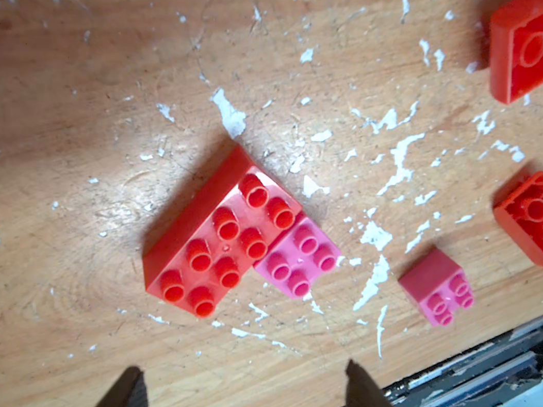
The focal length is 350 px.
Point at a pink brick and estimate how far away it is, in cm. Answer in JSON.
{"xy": [435, 285], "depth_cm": 20.0}
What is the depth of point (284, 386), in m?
0.226
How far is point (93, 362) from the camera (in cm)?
16.6
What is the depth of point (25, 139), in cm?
11.6
